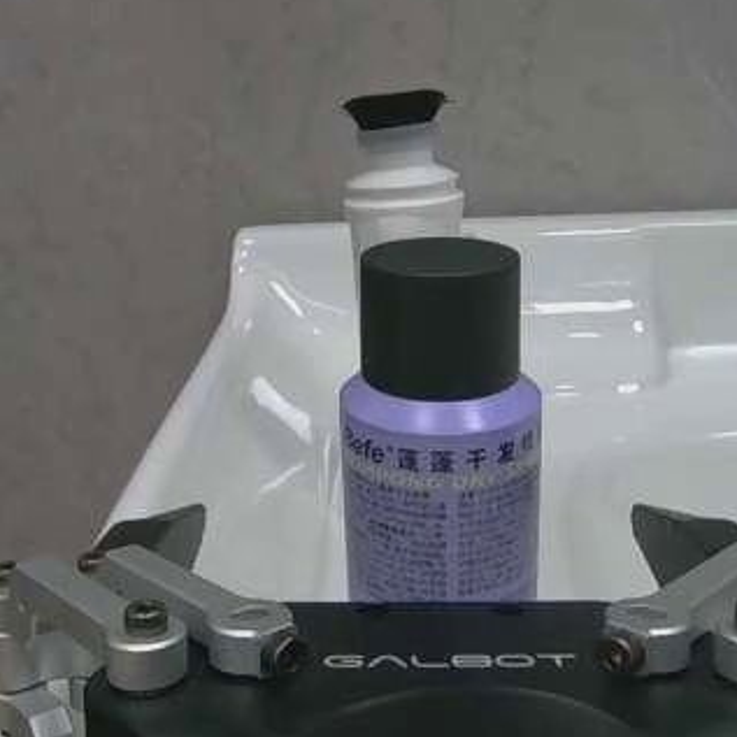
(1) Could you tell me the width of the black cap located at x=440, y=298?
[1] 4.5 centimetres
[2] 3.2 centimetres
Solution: [2] 3.2 centimetres
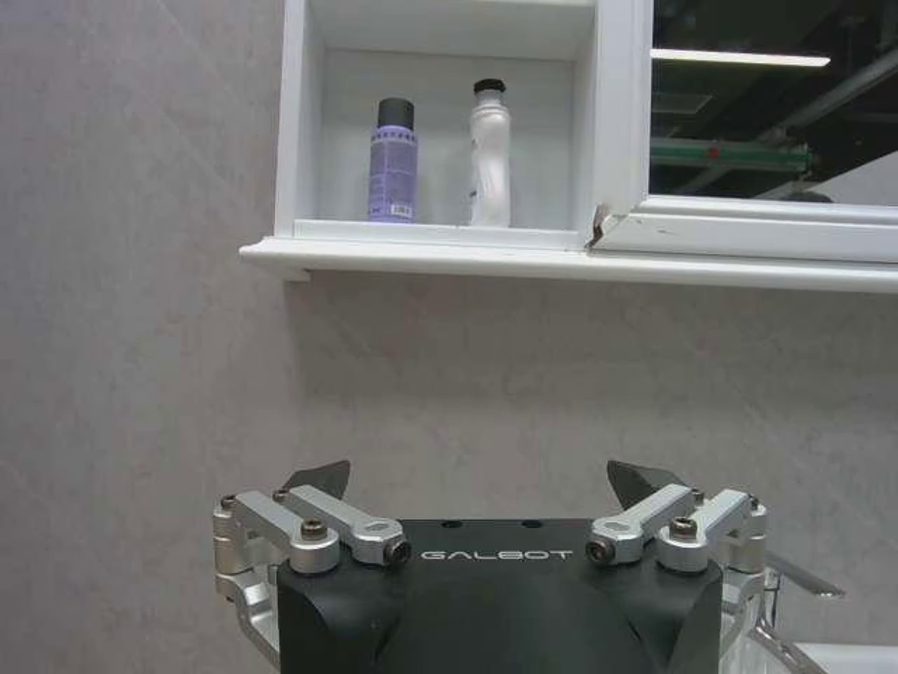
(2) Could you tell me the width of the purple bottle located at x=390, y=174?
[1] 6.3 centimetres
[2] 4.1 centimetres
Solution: [2] 4.1 centimetres
